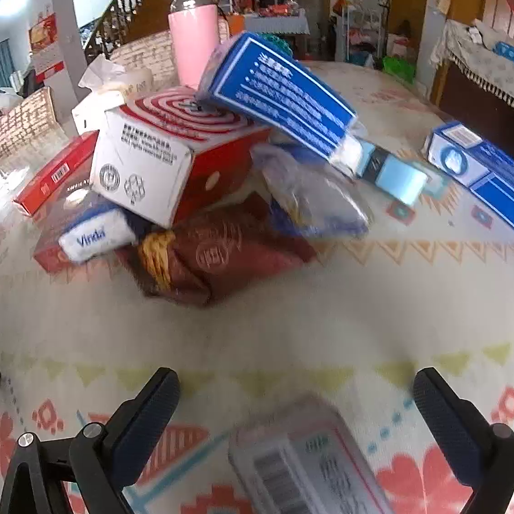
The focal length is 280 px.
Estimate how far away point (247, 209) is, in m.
0.14
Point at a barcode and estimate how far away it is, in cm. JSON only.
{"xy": [293, 504], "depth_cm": 5.9}
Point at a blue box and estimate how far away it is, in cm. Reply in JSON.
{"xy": [279, 99], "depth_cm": 9.4}
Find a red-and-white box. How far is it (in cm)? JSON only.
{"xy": [165, 158], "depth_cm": 8.9}
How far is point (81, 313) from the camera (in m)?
0.13
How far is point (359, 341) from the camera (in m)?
0.12
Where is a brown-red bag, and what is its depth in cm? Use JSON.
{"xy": [220, 253], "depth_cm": 11.5}
